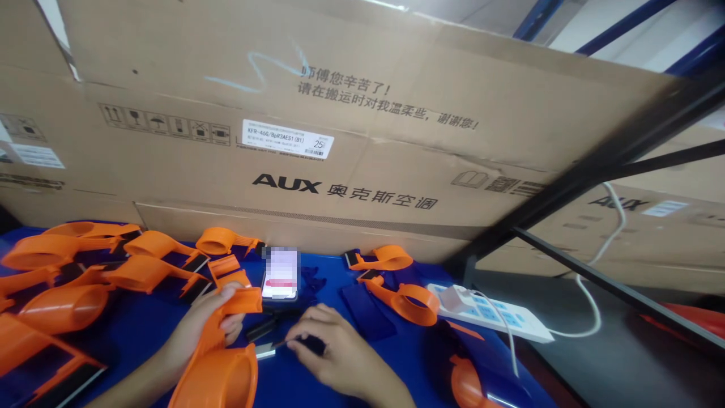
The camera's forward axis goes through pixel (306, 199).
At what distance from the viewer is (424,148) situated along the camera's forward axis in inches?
12.19

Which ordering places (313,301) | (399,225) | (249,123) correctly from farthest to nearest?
1. (399,225)
2. (313,301)
3. (249,123)

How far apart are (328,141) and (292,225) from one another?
10.47 inches

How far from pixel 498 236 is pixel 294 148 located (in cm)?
54.8

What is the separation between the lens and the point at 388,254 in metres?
0.474

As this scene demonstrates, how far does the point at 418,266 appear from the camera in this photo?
0.506 m

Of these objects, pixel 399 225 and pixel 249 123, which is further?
pixel 399 225

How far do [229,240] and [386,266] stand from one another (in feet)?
1.338

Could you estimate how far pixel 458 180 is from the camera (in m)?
0.352

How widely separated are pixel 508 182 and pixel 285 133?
1.477ft

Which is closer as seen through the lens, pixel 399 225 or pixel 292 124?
pixel 292 124

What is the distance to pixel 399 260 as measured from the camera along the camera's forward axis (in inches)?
18.87

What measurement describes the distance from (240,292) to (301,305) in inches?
6.97

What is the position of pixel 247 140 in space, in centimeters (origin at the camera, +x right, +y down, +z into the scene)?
(-9.6, -12.7, 29.4)

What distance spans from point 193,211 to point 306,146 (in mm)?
306

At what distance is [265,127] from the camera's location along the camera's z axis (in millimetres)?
281

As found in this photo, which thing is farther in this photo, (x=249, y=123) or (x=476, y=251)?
(x=476, y=251)

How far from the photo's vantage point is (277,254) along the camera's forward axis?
47.6cm

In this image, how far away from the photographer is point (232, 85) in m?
0.248

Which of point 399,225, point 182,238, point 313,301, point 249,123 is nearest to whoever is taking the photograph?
point 249,123

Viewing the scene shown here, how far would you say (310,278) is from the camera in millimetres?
424

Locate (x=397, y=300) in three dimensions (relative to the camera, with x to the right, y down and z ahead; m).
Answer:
(0.190, 0.281, 0.382)

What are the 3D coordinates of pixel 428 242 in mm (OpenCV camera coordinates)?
(320, 148, 480)
